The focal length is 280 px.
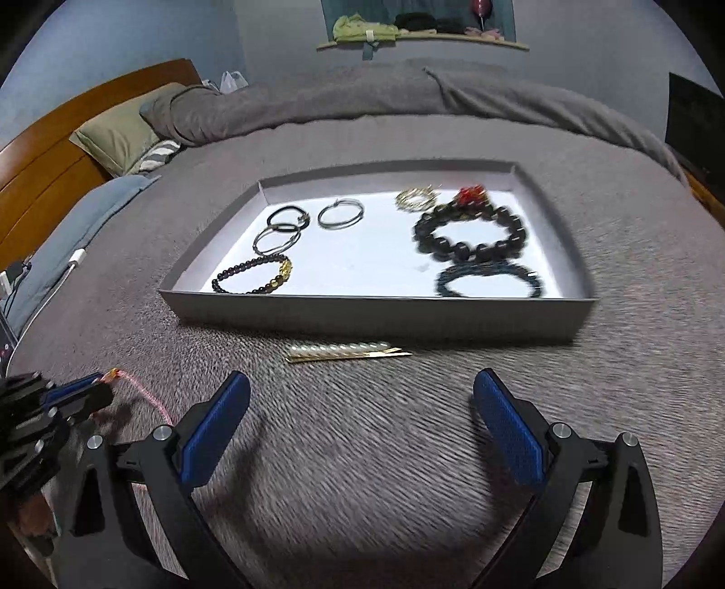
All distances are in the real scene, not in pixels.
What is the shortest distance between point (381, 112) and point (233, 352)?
651 millimetres

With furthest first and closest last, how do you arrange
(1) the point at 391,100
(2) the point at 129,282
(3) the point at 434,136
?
(1) the point at 391,100, (3) the point at 434,136, (2) the point at 129,282

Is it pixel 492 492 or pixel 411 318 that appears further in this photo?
pixel 411 318

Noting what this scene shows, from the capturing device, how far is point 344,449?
0.115 m

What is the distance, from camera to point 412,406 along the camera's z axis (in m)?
0.126

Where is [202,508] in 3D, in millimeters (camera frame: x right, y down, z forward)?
(-79, 106, 93)

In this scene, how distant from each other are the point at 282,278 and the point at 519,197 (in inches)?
9.15

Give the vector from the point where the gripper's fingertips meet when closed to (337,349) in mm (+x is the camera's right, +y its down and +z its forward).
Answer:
(-13, -7, 24)

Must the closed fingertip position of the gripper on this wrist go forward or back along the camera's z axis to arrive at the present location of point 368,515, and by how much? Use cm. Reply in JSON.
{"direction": "back", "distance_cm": 3.9}

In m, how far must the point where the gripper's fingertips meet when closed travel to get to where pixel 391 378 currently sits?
0.019

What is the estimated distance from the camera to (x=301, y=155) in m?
0.440

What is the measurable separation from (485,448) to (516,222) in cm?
17.3

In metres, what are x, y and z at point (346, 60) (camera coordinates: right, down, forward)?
(-0.099, -1.814, 1.561)

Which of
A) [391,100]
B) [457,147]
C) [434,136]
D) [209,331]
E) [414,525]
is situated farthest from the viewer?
[391,100]

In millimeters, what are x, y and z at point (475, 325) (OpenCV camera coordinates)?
(59, 14, 133)

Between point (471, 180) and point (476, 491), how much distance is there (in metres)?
0.268

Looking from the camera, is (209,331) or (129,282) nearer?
(209,331)

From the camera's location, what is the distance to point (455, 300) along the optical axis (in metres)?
0.123

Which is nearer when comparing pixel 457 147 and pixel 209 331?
pixel 209 331

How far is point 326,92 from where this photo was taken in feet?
1.978

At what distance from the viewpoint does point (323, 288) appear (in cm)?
19.7

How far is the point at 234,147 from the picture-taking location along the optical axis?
0.612 meters

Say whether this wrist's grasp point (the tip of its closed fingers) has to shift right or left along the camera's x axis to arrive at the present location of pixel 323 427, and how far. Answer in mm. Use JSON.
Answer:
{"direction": "left", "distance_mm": 18}

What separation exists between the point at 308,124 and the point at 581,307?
0.717m

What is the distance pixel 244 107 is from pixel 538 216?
902 mm

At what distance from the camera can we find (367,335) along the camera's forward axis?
154 millimetres

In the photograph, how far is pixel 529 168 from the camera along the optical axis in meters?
0.297
